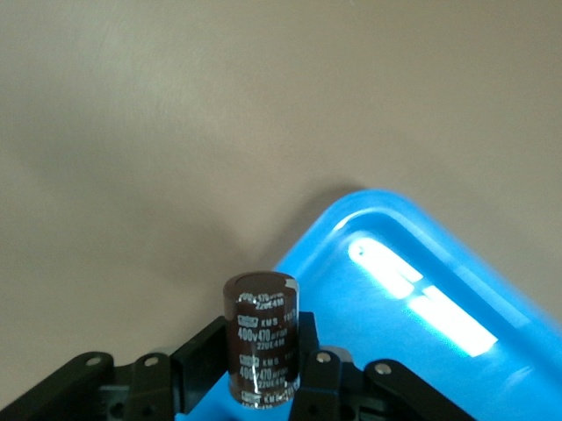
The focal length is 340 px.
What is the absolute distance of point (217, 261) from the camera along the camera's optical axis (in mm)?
221

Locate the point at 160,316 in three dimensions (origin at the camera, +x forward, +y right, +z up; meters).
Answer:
(0.221, -0.081, -0.067)

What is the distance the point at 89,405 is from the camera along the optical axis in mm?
95

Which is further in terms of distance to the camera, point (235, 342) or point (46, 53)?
point (46, 53)

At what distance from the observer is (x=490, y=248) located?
0.738 ft

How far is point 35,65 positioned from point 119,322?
0.176m

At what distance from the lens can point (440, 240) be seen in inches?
7.54

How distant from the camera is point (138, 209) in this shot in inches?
8.67

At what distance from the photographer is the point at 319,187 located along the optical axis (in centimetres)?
22.2

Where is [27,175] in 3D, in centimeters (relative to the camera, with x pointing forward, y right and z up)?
(21.9, -16.6, 2.5)

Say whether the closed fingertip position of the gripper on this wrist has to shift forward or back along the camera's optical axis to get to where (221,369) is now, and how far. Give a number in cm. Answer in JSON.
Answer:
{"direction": "back", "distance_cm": 2.5}

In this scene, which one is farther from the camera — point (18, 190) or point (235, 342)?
point (18, 190)

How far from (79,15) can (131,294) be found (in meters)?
0.184

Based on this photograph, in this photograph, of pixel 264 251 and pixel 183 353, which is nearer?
pixel 183 353

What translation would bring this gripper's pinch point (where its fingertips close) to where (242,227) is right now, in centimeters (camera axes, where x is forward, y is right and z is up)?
(5.7, -1.6, 5.4)

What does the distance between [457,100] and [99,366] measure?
242 mm

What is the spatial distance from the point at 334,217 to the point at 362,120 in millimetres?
75

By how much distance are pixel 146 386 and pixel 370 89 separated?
0.674 feet

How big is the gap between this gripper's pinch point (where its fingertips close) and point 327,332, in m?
0.071

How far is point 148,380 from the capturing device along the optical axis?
98 millimetres

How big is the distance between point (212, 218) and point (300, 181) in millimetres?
62

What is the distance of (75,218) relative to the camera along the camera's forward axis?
220 millimetres

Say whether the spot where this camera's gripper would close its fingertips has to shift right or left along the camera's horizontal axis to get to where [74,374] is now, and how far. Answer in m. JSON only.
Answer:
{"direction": "left", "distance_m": 0.053}

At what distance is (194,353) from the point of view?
0.119 metres

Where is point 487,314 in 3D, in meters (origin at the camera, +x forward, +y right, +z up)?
(0.210, 0.127, -0.062)
